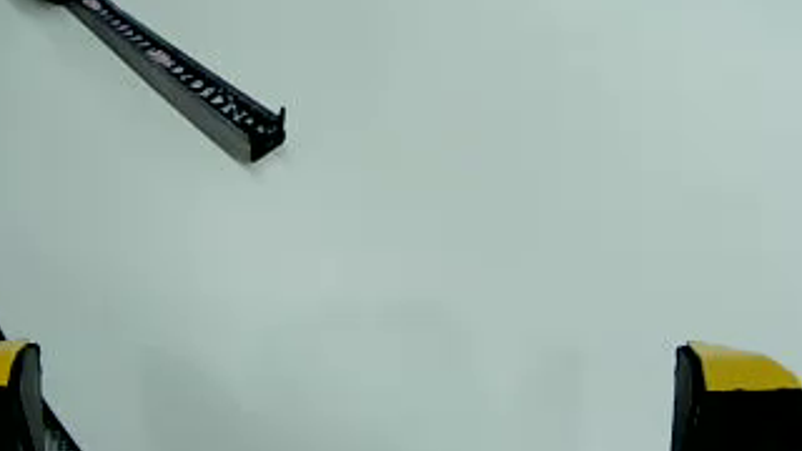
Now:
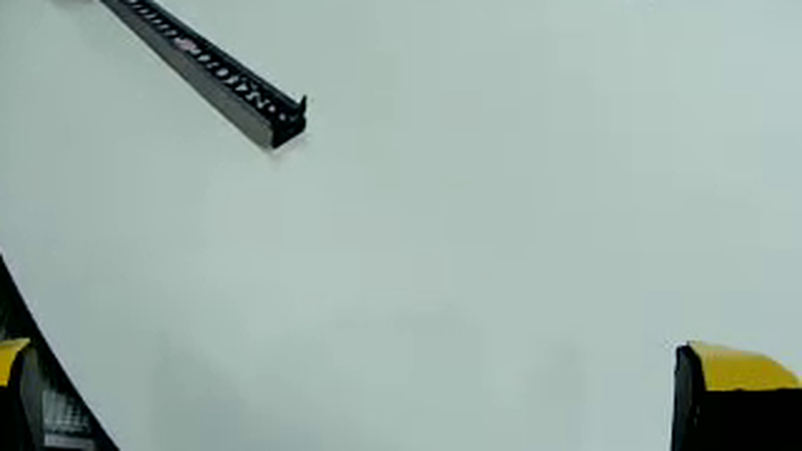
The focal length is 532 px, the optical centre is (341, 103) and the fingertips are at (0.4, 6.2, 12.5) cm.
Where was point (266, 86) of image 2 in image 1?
[243, 98]
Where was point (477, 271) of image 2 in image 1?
[467, 277]
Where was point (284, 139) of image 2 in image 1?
[263, 152]
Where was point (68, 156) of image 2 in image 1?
[41, 176]
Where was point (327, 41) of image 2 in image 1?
[305, 45]
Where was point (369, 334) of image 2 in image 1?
[359, 348]
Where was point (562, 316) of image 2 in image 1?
[554, 319]
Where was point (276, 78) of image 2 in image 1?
[252, 91]
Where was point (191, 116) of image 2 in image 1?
[167, 130]
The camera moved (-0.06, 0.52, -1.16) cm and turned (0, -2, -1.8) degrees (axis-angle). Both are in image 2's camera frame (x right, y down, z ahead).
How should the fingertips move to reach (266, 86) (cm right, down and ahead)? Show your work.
Same point in image 1: (243, 98)
Lens distortion: small
Without the rotation = (243, 98) rotated by (0, 2, 1.8) degrees = (262, 95)
Shift in y = 95 − 86 = 9 px, too small to triangulate
Estimated depth ≈ 30.5 cm
Right of the camera = (x − centre x) × depth / focal length = (266 − 341) × 30.5 / 532 = -4.3 cm
Down from the camera = (y − centre y) × depth / focal length = (86 − 103) × 30.5 / 532 = -1.0 cm
From the fingertips = (right, down, depth) − fingertips = (-4.3, -1.0, 30.5) − (0.4, 6.2, 12.5) = (-4.7, -7.2, 18.0) cm
Between the fingers? no
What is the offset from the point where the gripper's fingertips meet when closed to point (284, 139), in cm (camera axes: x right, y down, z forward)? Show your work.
Same point in image 1: (263, 152)
Lens distortion: small
Without the rotation = (263, 152) rotated by (0, 2, 1.8) degrees = (280, 150)
Shift in y = 150 − 139 = 11 px
Pixels from centre = 150 − 103 = 47 px
Depth = (focal length × move down − pixels from centre × move ahead) / shift = (532 × 0.52 − 47 × (-1.16)) / 11 = (276.64 − (-54.52)) / 11 = 331.16 / 11 = 30.1 cm
Right of the camera = (x − centre x) × depth / focal length = (284 − 341) × 30.1 / 532 = -3.2 cm
Down from the camera = (y − centre y) × depth / focal length = (139 − 103) × 30.1 / 532 = 2.0 cm
From the fingertips = (right, down, depth) − fingertips = (-3.2, 2.0, 30.1) − (0.4, 6.2, 12.5) = (-3.6, -4.2, 17.6) cm
Between the fingers? no
